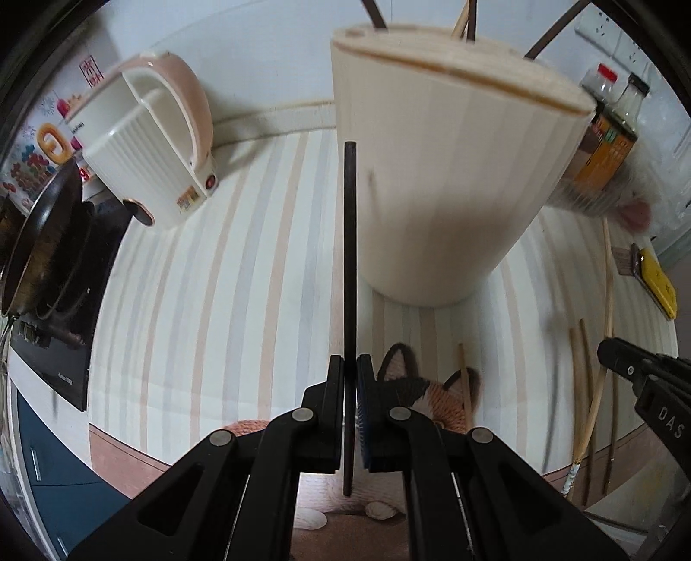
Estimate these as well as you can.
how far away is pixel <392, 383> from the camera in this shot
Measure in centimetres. roughly 20.8 centimetres
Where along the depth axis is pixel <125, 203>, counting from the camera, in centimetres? roughly 24.0 centimetres
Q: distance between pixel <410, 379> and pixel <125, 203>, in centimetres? roughly 38.8 centimetres
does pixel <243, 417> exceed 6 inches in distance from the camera yep
